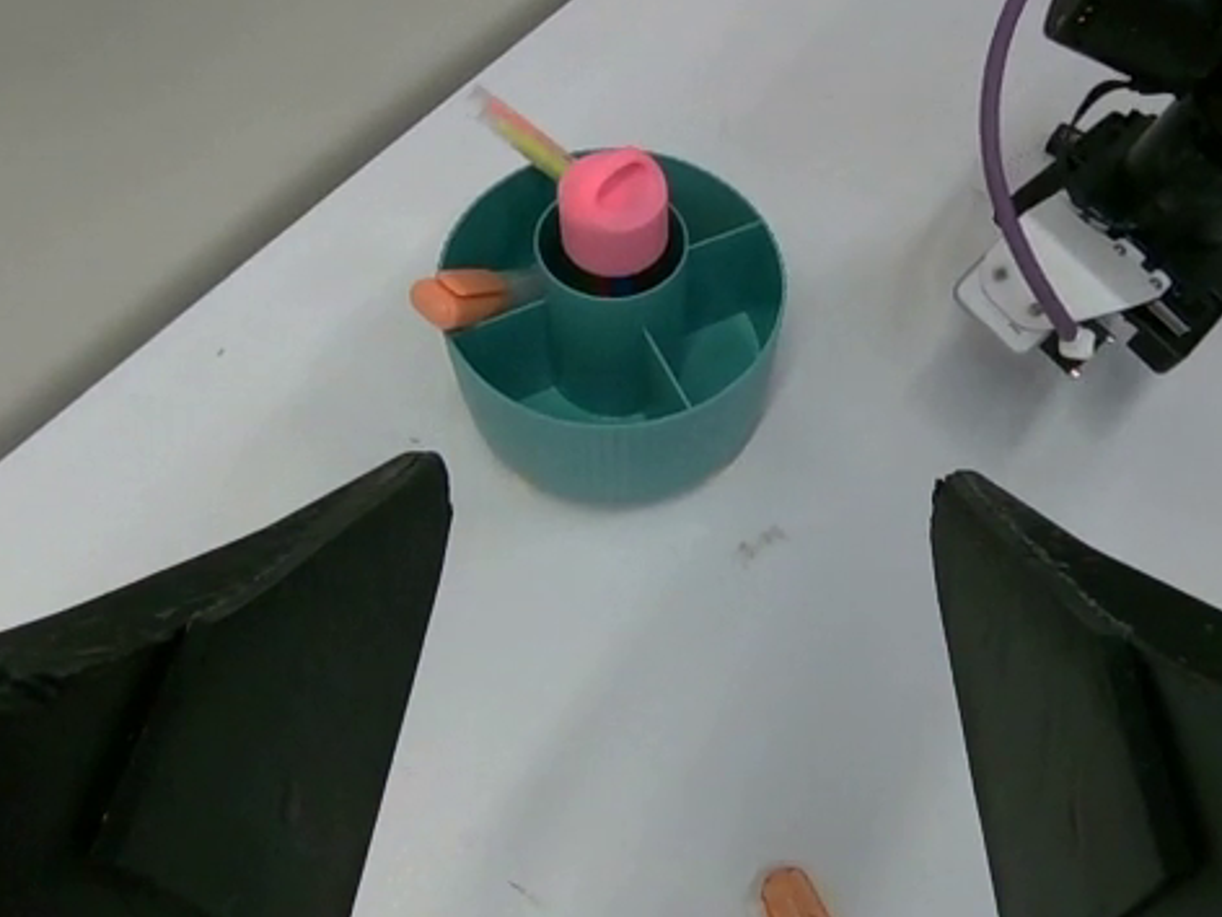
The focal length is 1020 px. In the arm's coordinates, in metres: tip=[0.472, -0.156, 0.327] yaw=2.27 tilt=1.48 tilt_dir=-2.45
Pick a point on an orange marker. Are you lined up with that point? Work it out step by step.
Orange marker: at (451, 299)
Going straight down, the gripper lands at: (670, 850)
Gap right in the image ≈ -0.094 m
Gap up in the image ≈ 0.176 m
Image right, in the arm's axes = (cos(yaw), sin(yaw)) = (cos(2.27), sin(2.27)) = (-0.644, 0.765)
Image up, in the arm's axes = (-sin(yaw), cos(yaw)) = (-0.765, -0.644)
Move = gap right × image right + gap up × image up = -0.094 × (-0.644, 0.765) + 0.176 × (-0.765, -0.644) = (-0.074, -0.185) m
New position = tip + move = (0.472, -0.156) + (-0.074, -0.185) = (0.398, -0.341) m
Length of the move = √((-0.074)² + (-0.185)²) = 0.199 m
Lined up (within 0.02 m)? 0.199 ≥ 0.02, so no
